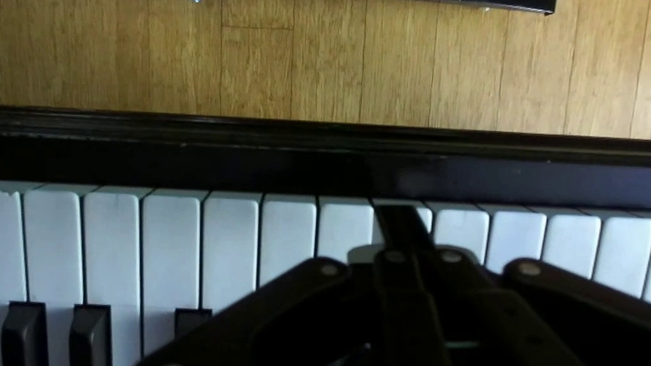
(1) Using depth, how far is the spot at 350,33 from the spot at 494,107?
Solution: 31.6cm
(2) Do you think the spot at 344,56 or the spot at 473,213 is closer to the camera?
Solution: the spot at 473,213
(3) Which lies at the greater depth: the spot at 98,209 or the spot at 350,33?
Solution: the spot at 350,33
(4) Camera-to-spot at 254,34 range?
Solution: 87.7cm
